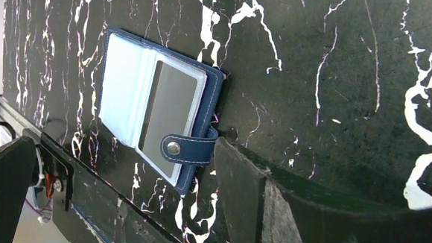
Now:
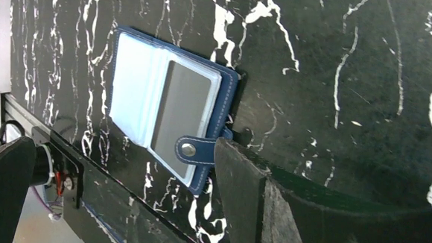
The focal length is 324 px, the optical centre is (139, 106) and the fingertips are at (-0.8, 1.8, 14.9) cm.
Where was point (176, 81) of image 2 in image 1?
[163, 81]
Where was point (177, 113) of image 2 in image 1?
[164, 113]
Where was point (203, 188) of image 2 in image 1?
[189, 187]
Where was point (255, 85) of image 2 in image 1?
[240, 84]
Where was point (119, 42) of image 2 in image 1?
[109, 43]
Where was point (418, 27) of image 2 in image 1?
[393, 27]
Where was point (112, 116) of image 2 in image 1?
[101, 117]
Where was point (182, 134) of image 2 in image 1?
[168, 133]
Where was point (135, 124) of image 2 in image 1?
[124, 125]
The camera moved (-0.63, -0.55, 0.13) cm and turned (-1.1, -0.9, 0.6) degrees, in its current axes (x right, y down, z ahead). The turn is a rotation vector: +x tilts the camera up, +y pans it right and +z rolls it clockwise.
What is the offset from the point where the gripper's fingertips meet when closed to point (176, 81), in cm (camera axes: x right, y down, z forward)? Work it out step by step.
Same point in image 1: (163, 81)
Lens distortion: small
With the camera's turn undone = (163, 81) rotated by (1.1, 0.9, -0.6) degrees = (168, 74)
Shift in x = 168 - 176 = -8 px, too small to triangulate
Depth ≈ 26.6 cm
Right of the camera = (x - centre x) · depth / focal length = (176 - 139) · 26.6 / 324 = 3.0 cm
Down from the camera = (y - centre y) · depth / focal length = (81 - 106) · 26.6 / 324 = -2.1 cm
Offset = (right, down, depth) - fingertips = (3.0, -2.1, 26.6) - (-0.8, 1.8, 14.9) = (3.8, -3.9, 11.7) cm
If I closed now, would that point be between the fingertips? no
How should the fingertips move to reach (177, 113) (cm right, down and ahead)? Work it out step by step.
Same point in image 1: (164, 113)
Lens distortion: small
With the camera's turn undone = (164, 113) rotated by (1.1, 0.9, -0.6) degrees = (169, 106)
Shift in x = 169 - 177 = -8 px, too small to triangulate
Depth ≈ 26.7 cm
Right of the camera = (x - centre x) · depth / focal length = (177 - 139) · 26.7 / 324 = 3.1 cm
Down from the camera = (y - centre y) · depth / focal length = (113 - 106) · 26.7 / 324 = 0.6 cm
Offset = (right, down, depth) - fingertips = (3.1, 0.6, 26.7) - (-0.8, 1.8, 14.9) = (3.9, -1.2, 11.8) cm
If I closed now, would that point be between the fingertips? no
